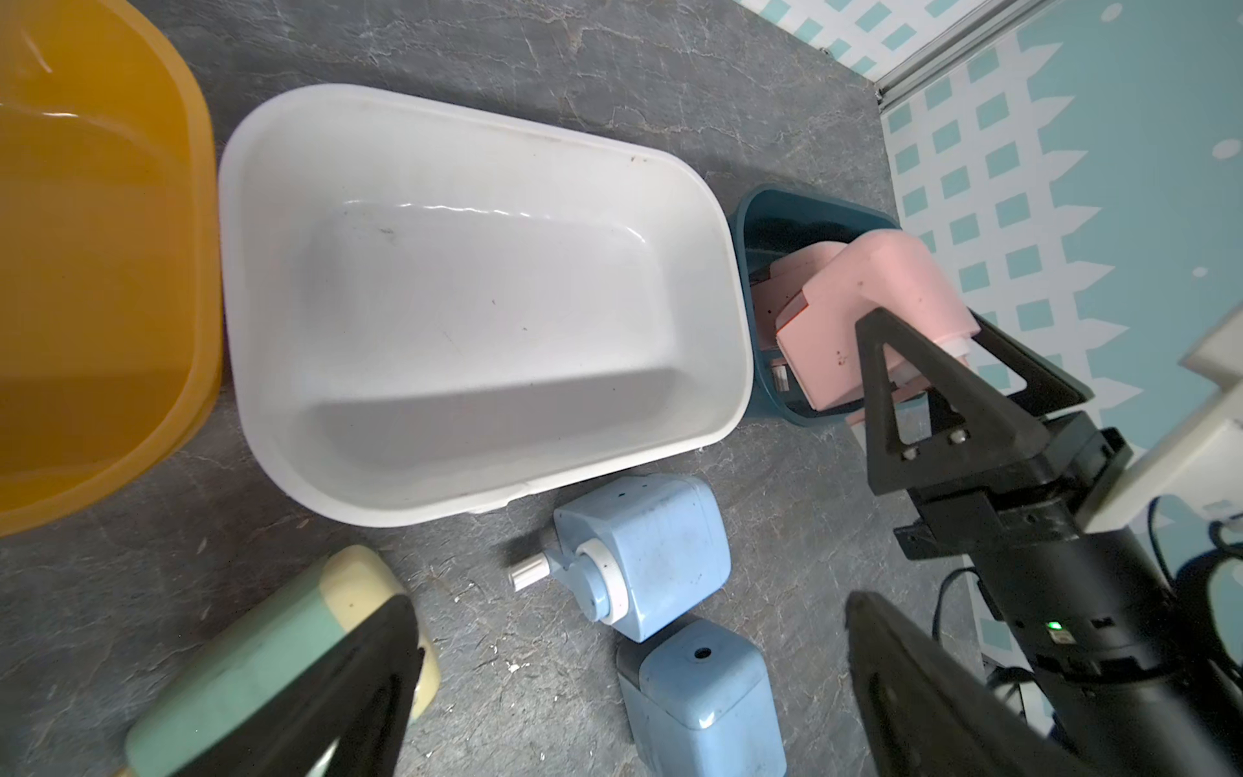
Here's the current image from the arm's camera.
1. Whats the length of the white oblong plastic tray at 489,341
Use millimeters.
Around 246mm, longest side.
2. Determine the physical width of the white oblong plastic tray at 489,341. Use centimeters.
Roughly 16.2cm.
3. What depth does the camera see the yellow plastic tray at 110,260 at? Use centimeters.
Maybe 17.2cm.
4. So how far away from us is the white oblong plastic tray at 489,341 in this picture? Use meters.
That's 0.249m.
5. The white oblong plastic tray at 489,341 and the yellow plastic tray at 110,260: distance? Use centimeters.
They're about 15.0cm apart.
